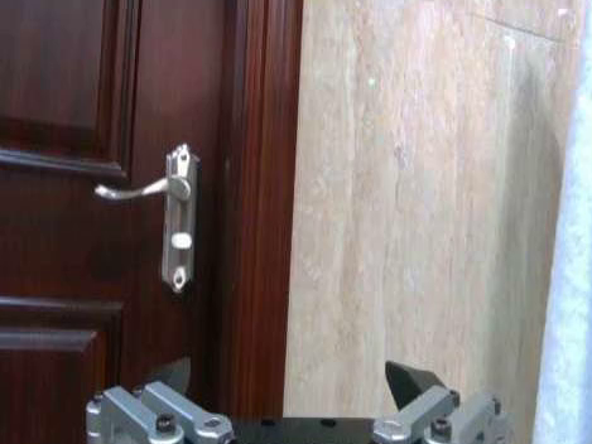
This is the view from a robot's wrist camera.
the dark door at (10,179) depth (from camera) (mm):
475
the point at (120,239) depth (from camera) (mm):
517
the point at (248,64) depth (from camera) (mm):
476
the point at (10,217) depth (from camera) (mm):
474
the point at (314,128) depth (from camera) (mm):
506
